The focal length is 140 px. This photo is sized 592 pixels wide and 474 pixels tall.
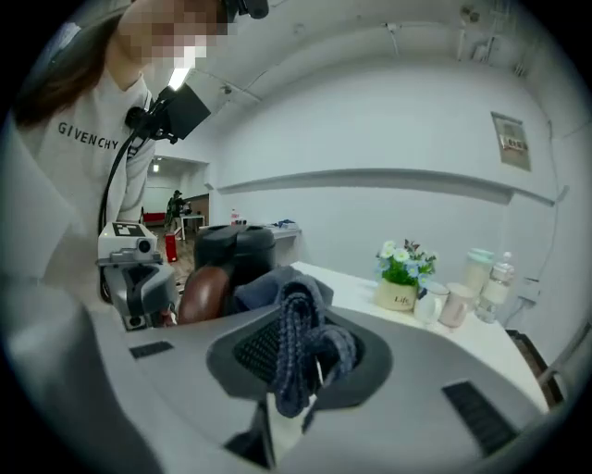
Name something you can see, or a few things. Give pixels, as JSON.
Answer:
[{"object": "cloth", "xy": [299, 350]}, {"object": "kettle", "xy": [233, 255]}]

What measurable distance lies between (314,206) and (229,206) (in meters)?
2.20

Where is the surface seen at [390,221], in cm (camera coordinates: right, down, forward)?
(91.1, -13.5, 125.2)

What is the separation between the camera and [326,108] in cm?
132.7

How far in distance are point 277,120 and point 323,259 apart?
85.55 inches

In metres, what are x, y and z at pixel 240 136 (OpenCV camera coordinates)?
(-1.211, -2.002, 2.361)

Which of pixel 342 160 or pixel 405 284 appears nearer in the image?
pixel 405 284

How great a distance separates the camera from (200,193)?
399.0cm

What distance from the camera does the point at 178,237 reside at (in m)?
3.74

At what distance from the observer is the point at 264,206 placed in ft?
7.51

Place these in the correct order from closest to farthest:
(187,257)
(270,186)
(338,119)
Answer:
(338,119) < (270,186) < (187,257)

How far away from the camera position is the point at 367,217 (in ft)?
4.54

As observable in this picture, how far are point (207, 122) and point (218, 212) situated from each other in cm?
242.9

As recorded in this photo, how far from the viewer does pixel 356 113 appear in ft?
3.77

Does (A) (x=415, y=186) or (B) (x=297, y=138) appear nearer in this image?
(A) (x=415, y=186)

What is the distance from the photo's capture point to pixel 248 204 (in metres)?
2.54

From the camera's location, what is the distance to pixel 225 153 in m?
2.75

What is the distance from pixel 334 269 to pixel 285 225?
85.5 cm
